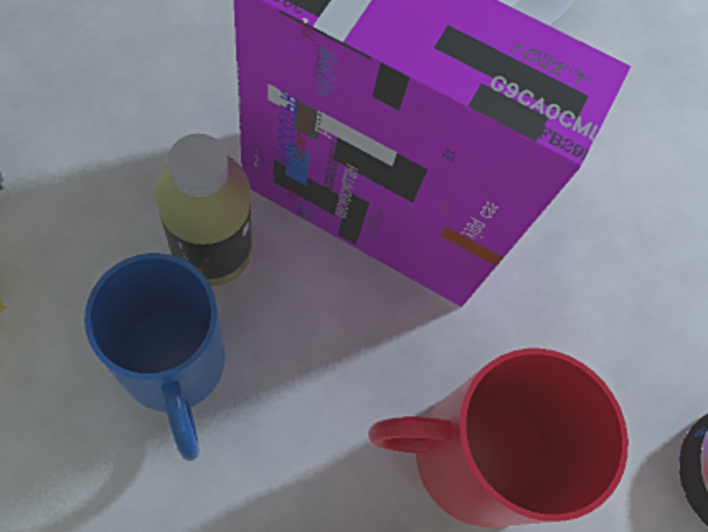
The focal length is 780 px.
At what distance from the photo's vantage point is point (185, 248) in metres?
0.44

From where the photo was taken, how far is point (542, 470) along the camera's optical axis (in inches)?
18.84

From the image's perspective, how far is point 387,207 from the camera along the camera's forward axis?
443 millimetres

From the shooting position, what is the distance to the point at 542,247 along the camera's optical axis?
533 mm

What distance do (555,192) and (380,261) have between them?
184 millimetres

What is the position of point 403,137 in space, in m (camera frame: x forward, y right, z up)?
(0.371, 0.024, 0.061)

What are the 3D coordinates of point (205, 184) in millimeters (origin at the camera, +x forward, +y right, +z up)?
(384, -74, 41)

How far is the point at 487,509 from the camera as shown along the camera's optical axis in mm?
392

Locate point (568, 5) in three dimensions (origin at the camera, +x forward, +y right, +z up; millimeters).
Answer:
(579, 157, 191)

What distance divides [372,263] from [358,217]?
0.169 ft

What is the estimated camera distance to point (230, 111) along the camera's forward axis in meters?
0.54

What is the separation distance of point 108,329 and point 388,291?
182 mm

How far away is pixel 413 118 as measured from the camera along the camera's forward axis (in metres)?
0.35

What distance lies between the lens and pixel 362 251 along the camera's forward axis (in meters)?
0.52

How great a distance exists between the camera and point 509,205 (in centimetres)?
37.6

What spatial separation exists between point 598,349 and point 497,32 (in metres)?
0.25
